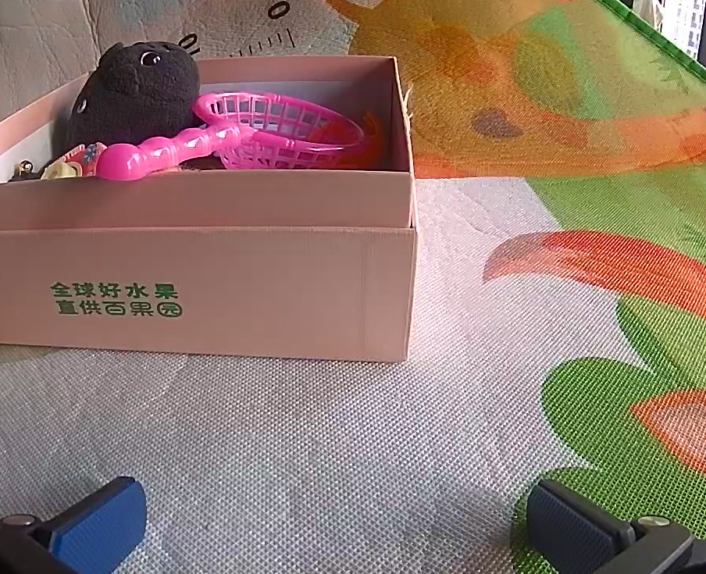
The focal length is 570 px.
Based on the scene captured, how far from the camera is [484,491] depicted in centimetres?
15.3

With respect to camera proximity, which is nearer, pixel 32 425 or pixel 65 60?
pixel 32 425

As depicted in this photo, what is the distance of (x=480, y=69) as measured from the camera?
1.424 ft

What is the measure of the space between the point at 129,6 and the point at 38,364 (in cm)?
47.5

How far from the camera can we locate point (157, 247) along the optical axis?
0.572ft

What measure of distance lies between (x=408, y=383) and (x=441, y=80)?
0.321 m

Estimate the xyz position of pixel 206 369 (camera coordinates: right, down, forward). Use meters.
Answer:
(-0.050, 0.028, 0.194)

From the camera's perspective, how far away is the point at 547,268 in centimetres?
25.9

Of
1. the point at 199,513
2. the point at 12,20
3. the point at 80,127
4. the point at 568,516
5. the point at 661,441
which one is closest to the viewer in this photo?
the point at 568,516

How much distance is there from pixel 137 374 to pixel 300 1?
0.398m

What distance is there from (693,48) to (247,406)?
3555 millimetres

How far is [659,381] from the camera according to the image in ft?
0.633

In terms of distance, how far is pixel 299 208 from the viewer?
16.8 cm

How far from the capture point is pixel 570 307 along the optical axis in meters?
0.231

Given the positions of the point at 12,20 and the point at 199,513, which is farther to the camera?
the point at 12,20

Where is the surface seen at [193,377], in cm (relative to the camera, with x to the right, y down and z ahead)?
(-5.4, 3.0, 19.1)

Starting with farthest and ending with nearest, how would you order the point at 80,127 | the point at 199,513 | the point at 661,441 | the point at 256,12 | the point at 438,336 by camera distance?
1. the point at 256,12
2. the point at 80,127
3. the point at 438,336
4. the point at 661,441
5. the point at 199,513

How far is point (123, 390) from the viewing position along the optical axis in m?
0.185

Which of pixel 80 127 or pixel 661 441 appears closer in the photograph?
pixel 661 441

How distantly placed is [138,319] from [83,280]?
24 mm

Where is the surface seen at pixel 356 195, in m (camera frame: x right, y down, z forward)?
(0.001, -0.026, 0.166)

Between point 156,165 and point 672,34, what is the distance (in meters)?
3.758

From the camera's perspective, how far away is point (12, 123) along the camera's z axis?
0.251 metres
